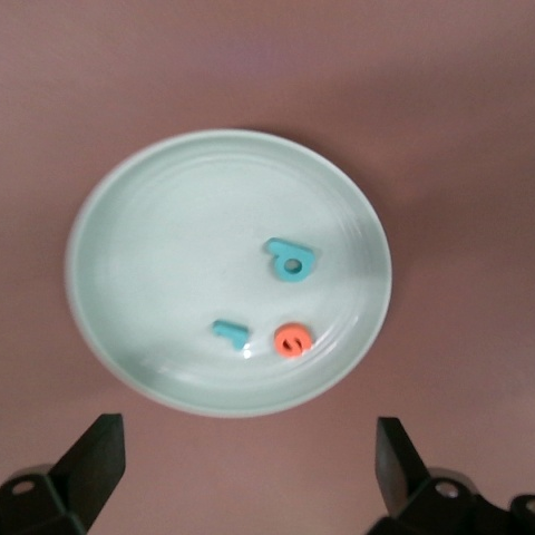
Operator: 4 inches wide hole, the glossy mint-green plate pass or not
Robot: No.
